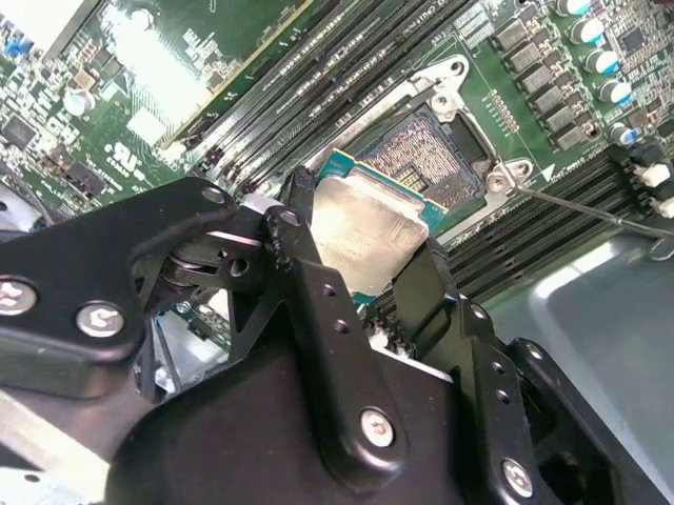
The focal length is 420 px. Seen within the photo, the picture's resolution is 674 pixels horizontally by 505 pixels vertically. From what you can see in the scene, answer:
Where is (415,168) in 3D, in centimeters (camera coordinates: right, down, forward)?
(3.6, -3.6, 18.6)

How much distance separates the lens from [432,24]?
0.16 m

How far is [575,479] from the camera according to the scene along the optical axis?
88 mm

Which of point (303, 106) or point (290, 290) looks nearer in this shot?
point (290, 290)

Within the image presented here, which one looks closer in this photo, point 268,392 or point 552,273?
point 268,392

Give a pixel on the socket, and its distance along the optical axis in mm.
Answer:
[449, 158], 183 mm

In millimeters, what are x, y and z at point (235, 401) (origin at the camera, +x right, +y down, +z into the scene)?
(-15, 23, 62)

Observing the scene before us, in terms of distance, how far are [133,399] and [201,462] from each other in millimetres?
16

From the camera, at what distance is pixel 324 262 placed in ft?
0.49

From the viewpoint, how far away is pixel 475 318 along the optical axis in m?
0.12

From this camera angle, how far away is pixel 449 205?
0.20 m

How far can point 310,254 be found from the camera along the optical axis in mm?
101

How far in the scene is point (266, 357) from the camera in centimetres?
7.3

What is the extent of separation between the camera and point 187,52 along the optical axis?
6.50 inches

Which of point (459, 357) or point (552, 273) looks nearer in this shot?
point (459, 357)

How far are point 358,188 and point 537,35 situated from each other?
3.89 inches

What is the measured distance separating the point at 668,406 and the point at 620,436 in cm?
1.9

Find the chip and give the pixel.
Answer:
[371,224]

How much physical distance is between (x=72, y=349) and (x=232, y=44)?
0.14m
